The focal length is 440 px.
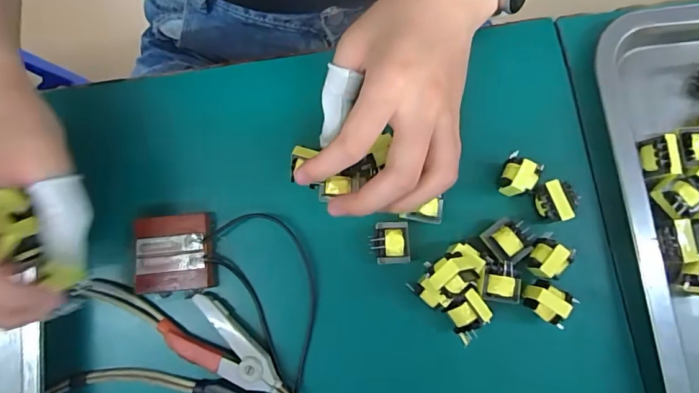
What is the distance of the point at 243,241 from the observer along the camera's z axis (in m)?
0.289

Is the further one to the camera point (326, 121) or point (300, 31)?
point (300, 31)

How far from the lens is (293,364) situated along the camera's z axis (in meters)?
0.275

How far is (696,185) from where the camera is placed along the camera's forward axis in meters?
0.266

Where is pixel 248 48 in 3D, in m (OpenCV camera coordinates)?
(-0.095, -0.140, 0.404)

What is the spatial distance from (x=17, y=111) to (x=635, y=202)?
35.1 cm

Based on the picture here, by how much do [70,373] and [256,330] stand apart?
0.403ft

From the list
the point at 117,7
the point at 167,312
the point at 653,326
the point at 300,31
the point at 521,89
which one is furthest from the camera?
the point at 117,7

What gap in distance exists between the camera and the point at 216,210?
292 mm

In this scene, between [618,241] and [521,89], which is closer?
[618,241]

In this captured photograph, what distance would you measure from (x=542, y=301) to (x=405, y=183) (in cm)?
10.5

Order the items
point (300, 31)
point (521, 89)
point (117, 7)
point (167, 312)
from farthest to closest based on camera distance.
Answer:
point (117, 7)
point (300, 31)
point (521, 89)
point (167, 312)

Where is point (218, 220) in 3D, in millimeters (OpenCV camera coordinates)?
(-88, 16, 291)

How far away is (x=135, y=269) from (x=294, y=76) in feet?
0.561

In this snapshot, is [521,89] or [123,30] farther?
[123,30]

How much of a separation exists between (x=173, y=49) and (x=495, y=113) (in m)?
0.316

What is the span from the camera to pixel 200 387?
10.54 inches

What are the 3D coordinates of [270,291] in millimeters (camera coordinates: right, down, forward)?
(-52, 62, 285)

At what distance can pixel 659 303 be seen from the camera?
257 mm

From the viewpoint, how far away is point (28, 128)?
22.1 centimetres

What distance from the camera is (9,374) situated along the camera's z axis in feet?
0.903

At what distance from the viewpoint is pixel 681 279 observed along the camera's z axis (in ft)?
0.857

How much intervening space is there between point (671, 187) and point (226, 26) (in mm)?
368
